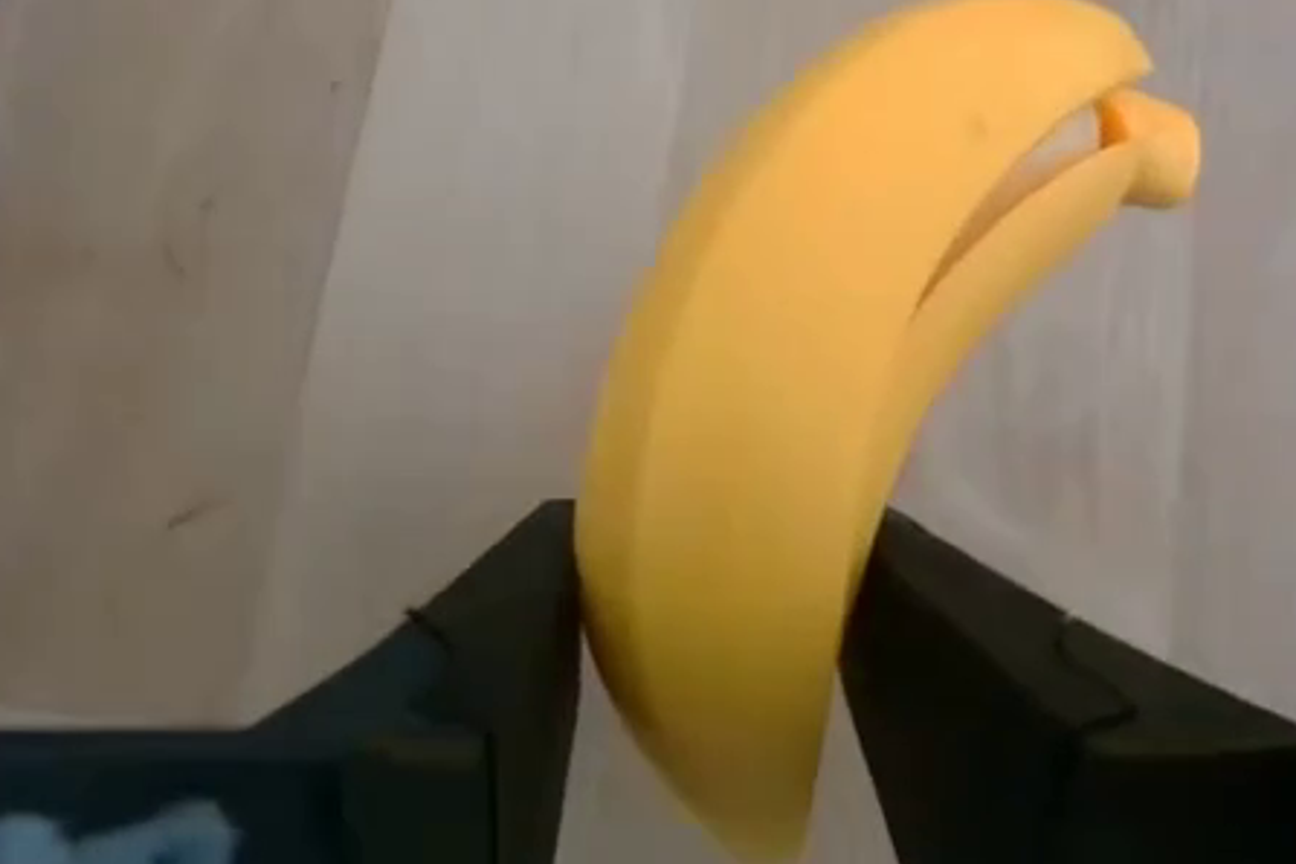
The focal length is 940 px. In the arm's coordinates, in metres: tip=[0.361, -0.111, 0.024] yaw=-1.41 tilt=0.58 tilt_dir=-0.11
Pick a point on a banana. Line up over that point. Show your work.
Banana: at (856, 244)
Spot straight below the gripper: (703, 532)
Offset right in the image ≈ 0.004 m
Offset up in the image ≈ 0.023 m
Image right, in the arm's axes = (cos(yaw), sin(yaw)) = (cos(-1.41), sin(-1.41)) = (0.160, -0.987)
Image up, in the arm's axes = (-sin(yaw), cos(yaw)) = (0.987, 0.160)
Move = offset right × image right + offset up × image up = 0.004 × (0.160, -0.987) + 0.023 × (0.987, 0.160) = (0.023, 0.000) m
Goal = tip + move = (0.361, -0.111) + (0.023, 0.000) = (0.384, -0.111) m
Distance to move = √(0.023² + 0.000²) = 0.023 m
Lined up already (within 0.02 m)? 0.023 ≥ 0.02, so no
